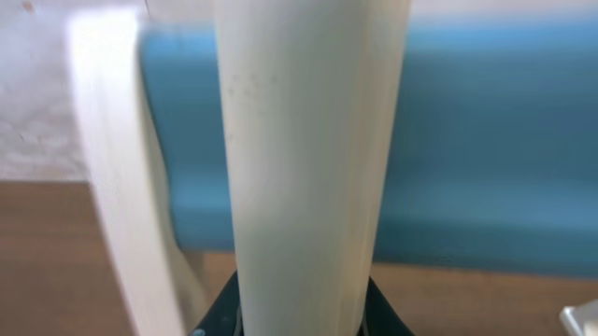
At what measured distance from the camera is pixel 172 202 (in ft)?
0.31

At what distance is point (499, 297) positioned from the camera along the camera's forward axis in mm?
295

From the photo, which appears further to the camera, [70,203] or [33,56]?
[70,203]

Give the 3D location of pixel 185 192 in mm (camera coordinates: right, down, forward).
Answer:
(-34, 7, 94)

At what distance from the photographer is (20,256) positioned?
377mm

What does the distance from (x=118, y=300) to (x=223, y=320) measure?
12.87 inches

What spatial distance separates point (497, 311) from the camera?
28.5cm

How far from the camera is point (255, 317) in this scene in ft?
0.22

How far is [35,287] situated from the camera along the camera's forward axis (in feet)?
1.12

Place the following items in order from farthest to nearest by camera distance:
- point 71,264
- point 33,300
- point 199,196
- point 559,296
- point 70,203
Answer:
point 70,203 > point 71,264 > point 33,300 > point 559,296 > point 199,196

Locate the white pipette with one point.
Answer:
(308, 159)

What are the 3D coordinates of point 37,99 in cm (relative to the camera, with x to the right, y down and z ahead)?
(-35.4, -9.7, 41.5)

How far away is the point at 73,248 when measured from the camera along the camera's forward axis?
381 mm

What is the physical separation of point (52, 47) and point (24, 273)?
0.893 feet

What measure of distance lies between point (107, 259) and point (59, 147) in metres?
0.22

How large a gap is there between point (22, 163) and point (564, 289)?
2.416 ft

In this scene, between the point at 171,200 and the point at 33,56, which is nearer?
the point at 171,200

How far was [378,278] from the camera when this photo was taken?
321 mm
